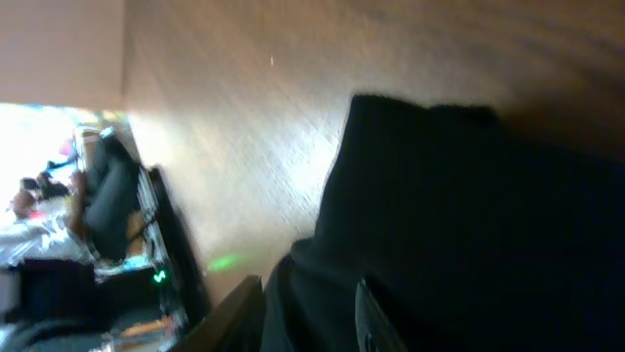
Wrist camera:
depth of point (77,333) 289 millimetres
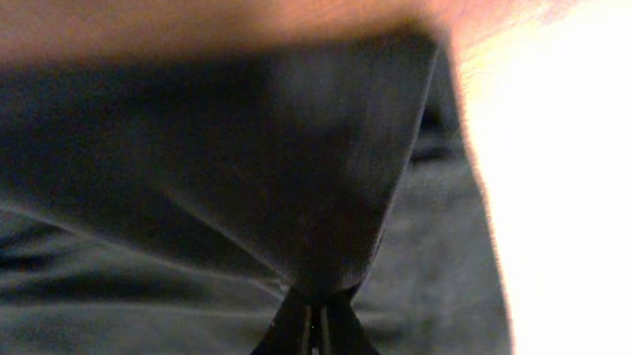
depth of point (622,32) 94 millimetres
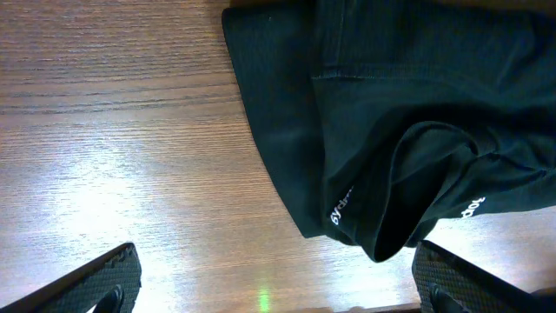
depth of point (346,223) 225 millimetres
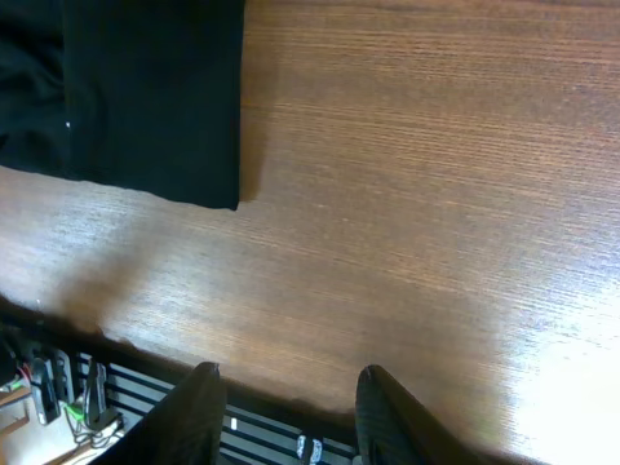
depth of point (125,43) 291 millimetres
